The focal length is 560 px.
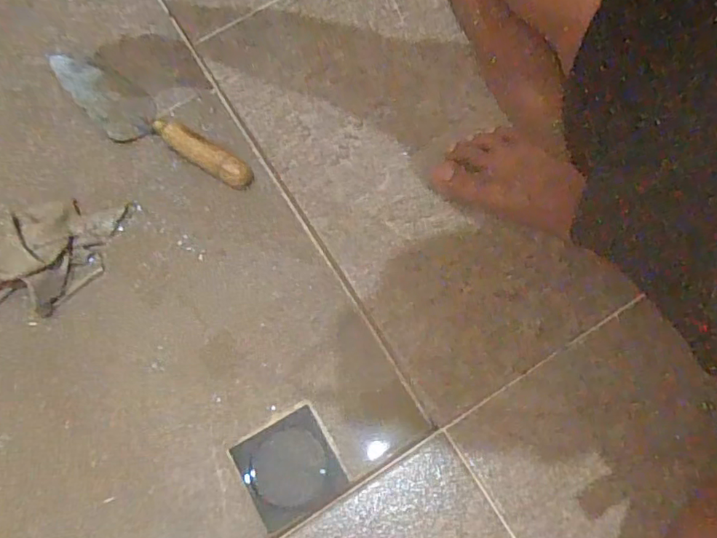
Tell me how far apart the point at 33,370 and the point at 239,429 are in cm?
25.1

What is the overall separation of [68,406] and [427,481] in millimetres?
408

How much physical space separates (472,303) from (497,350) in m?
0.05

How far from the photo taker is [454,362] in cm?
54.8

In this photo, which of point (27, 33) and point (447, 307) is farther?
point (27, 33)

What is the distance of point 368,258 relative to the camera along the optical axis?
1.885ft

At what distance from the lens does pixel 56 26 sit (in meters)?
0.74

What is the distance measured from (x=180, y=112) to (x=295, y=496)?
0.49 m

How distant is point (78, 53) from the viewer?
2.433 feet

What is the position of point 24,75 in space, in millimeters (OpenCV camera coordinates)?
(-438, -254, 736)

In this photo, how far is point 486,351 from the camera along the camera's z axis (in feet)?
1.80

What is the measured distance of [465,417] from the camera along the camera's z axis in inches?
20.97

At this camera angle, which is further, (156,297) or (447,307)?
(156,297)

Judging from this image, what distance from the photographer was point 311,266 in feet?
2.20

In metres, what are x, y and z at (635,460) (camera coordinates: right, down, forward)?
(0.253, 0.175, 0.514)

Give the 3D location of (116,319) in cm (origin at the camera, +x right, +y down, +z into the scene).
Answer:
(-28.3, 5.9, 65.7)

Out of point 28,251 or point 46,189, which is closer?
point 28,251

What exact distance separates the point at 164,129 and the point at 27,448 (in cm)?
39.3

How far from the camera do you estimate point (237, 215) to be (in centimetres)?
68.1

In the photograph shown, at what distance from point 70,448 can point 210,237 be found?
279 millimetres

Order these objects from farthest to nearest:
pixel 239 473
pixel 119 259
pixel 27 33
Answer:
pixel 27 33 → pixel 119 259 → pixel 239 473

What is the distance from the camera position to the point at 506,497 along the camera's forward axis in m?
0.51

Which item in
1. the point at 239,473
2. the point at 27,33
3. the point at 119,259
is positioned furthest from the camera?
the point at 27,33
